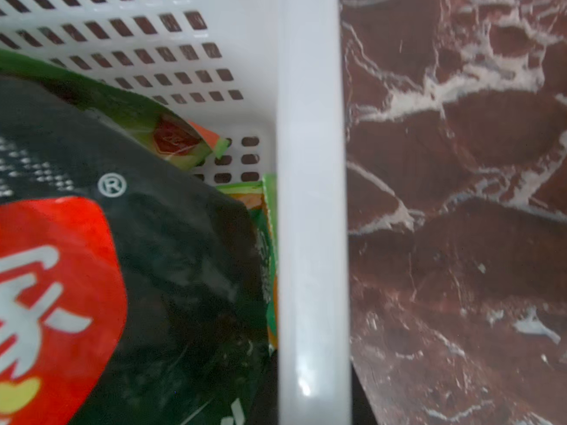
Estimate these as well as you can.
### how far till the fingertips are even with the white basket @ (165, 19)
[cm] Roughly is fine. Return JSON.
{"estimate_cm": 7}

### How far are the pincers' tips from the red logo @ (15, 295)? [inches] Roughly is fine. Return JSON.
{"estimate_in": 3}

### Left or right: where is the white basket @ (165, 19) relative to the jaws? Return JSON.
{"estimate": "left"}

